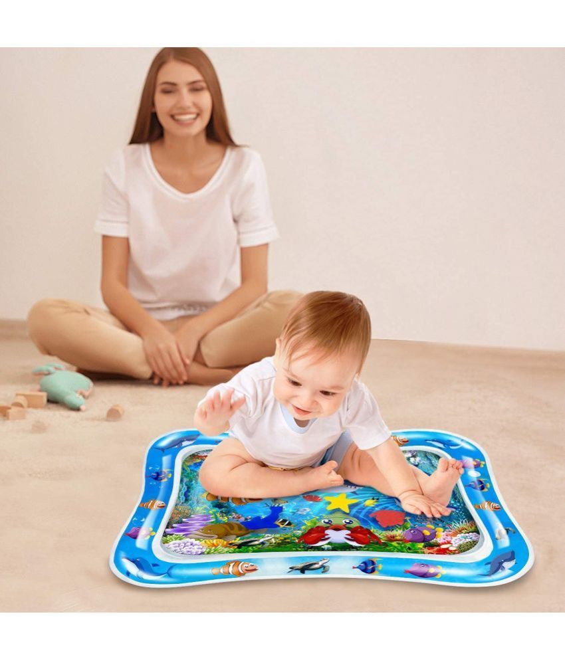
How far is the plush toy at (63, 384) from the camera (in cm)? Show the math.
Opposite edges: (33, 370), (89, 395)
True size ~ 13.7 cm
Apparent size = sqrt((89 - 33)**2 + (395 - 370)**2) = 61 px
Focal length ~ 870 px
Depth = focal length * true size / apparent size = 870 * 13.7 / 61 = 195.4 cm
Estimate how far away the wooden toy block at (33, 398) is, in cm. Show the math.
Opposite edges: (16, 398), (47, 398)
True size ~ 6.9 cm
Apparent size = 47 - 16 = 31 px
Depth = focal length * true size / apparent size = 870 * 6.9 / 31 = 193.6 cm
